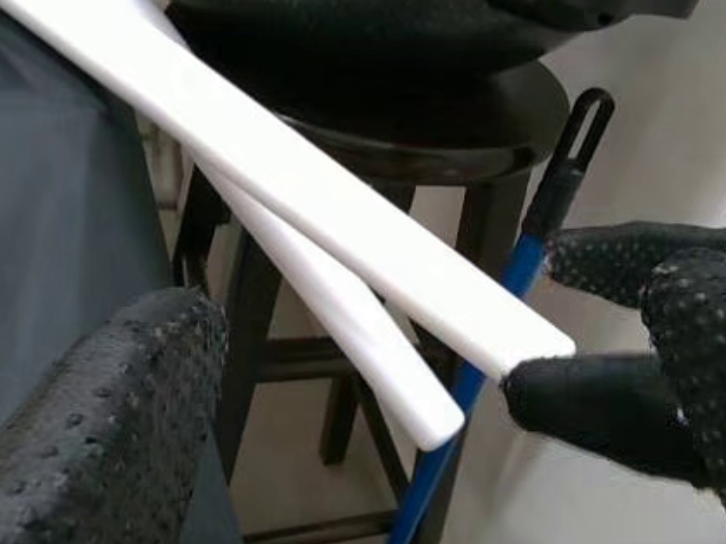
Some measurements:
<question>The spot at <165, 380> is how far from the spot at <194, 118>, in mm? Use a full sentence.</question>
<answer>Going straight from the spot at <194, 118> to the spot at <165, 380> covers 231 mm.</answer>
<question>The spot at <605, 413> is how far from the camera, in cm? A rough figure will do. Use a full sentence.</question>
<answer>Measured from the camera, the spot at <605, 413> is 17 cm away.</answer>
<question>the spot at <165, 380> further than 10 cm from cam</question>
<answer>no</answer>
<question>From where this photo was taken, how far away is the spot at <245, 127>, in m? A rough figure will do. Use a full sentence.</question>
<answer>The depth of the spot at <245, 127> is 0.29 m.</answer>
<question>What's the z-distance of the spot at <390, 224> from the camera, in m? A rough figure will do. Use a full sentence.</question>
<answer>The distance between the lens and the spot at <390, 224> is 0.26 m.</answer>
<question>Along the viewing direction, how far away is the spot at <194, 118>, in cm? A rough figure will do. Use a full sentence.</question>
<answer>The distance from the camera to the spot at <194, 118> is 29 cm.</answer>
